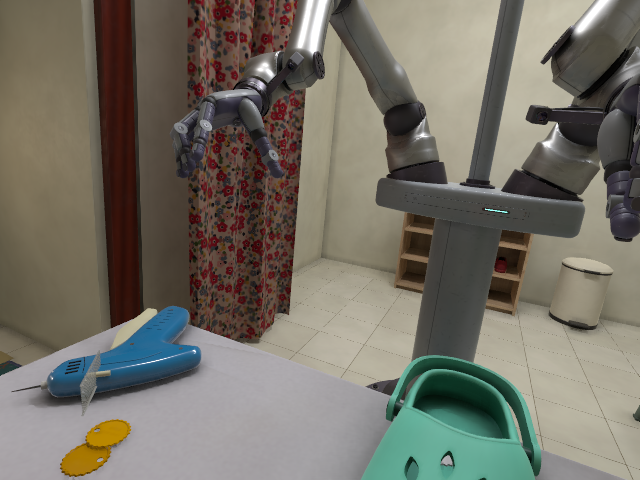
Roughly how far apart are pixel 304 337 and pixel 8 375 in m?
1.462

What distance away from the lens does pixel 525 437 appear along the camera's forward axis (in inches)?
9.90

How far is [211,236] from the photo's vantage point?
128.2cm

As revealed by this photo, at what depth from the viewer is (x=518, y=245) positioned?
2.168 m

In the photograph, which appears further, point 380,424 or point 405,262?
point 405,262

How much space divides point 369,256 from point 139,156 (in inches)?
76.77

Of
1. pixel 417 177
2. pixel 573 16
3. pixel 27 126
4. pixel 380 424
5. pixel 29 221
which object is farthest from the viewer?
pixel 573 16

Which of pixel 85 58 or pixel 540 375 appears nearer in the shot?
pixel 85 58

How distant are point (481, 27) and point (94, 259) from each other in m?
2.501

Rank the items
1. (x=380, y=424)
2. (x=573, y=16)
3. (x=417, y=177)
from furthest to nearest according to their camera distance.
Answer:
(x=573, y=16)
(x=417, y=177)
(x=380, y=424)

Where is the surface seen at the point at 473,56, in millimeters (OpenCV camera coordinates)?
(987, -1179, 2323)

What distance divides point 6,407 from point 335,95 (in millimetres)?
2758

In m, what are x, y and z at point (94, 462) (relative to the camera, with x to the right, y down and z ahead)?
(-0.154, 0.152, 0.246)

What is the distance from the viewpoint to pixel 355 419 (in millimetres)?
310

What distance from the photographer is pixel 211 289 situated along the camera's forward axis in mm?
1324

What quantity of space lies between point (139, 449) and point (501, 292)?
2609mm

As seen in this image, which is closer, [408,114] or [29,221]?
[408,114]

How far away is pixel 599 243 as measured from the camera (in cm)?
222.2

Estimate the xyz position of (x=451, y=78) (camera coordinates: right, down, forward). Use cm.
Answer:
(87.3, -107.2, 239.8)

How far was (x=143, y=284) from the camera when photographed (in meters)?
1.376

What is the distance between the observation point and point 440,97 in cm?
244.7

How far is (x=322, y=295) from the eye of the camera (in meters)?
2.254

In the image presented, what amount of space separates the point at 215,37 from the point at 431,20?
5.970 feet
